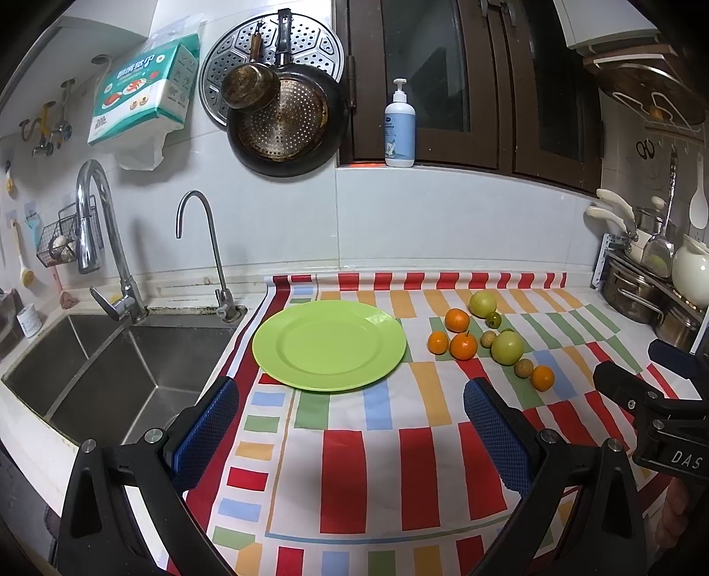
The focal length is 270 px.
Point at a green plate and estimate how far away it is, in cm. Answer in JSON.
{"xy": [323, 344], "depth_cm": 39.8}
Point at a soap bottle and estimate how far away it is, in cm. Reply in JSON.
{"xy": [399, 114], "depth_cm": 41.9}
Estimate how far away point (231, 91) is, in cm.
30.5
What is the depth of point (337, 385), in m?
0.31
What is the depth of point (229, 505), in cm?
18.3
